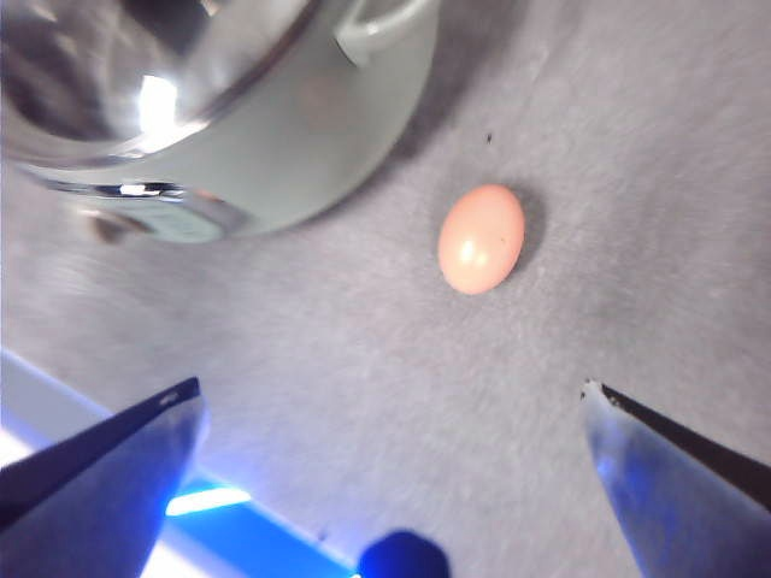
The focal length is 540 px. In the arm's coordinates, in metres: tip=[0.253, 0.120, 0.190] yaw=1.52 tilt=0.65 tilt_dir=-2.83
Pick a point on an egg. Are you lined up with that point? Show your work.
Egg: pixel (483, 229)
Where the gripper would land if it went straight down: (474, 405)
Gap right in the picture ≈ 0.011 m
Gap up in the picture ≈ 0.086 m
Picture right, in the arm's axes = (cos(yaw), sin(yaw)) = (cos(1.52), sin(1.52)) = (0.051, 0.999)
Picture up, in the arm's axes = (-sin(yaw), cos(yaw)) = (-0.999, 0.051)
Move = gap right × picture right + gap up × picture up = 0.011 × (0.051, 0.999) + 0.086 × (-0.999, 0.051) = (-0.085, 0.015) m
Target = tip + move = (0.253, 0.120) + (-0.085, 0.015) = (0.168, 0.135) m
Length of the move = √((-0.085)² + 0.015²) = 0.086 m
Lined up (within 0.02 m)? 0.086 ≥ 0.02, so no
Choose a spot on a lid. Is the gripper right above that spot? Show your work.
Lid: pixel (111, 81)
Where the gripper would land if it went straight down: (474, 405)
Gap right in the picture ≈ -0.221 m
Gap up in the picture ≈ 0.199 m
Picture right, in the arm's axes = (cos(yaw), sin(yaw)) = (cos(1.52), sin(1.52)) = (0.051, 0.999)
Picture up, in the arm's axes = (-sin(yaw), cos(yaw)) = (-0.999, 0.051)
Move = gap right × picture right + gap up × picture up = -0.221 × (0.051, 0.999) + 0.199 × (-0.999, 0.051) = (-0.210, -0.211) m
Target = tip + move = (0.253, 0.120) + (-0.210, -0.211) = (0.043, -0.091) m
Length of the move = √((-0.210)² + (-0.211)²) = 0.298 m
Lined up (within 0.02 m)? 0.298 ≥ 0.02, so no
